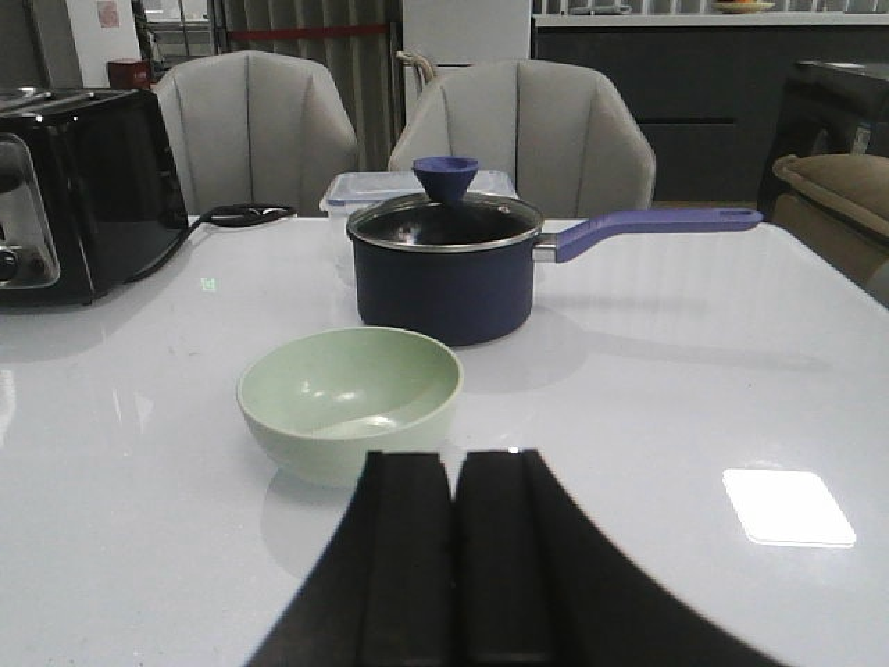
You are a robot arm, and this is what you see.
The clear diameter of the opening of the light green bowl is 13.2 centimetres.
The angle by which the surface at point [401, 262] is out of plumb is 6 deg.
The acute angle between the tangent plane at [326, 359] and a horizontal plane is 82 deg.
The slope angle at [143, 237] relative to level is 88 deg.
